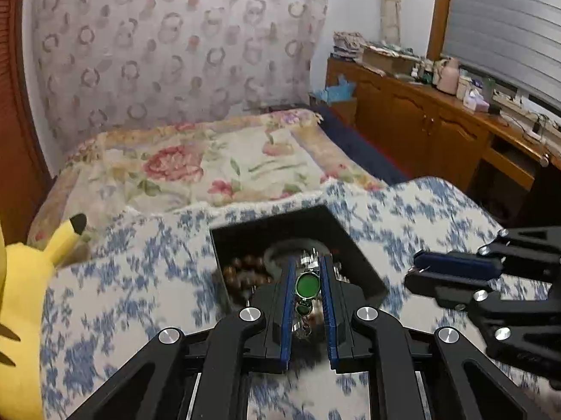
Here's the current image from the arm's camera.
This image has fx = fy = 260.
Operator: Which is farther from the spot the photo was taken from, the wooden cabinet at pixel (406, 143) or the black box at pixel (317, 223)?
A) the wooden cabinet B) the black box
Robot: A
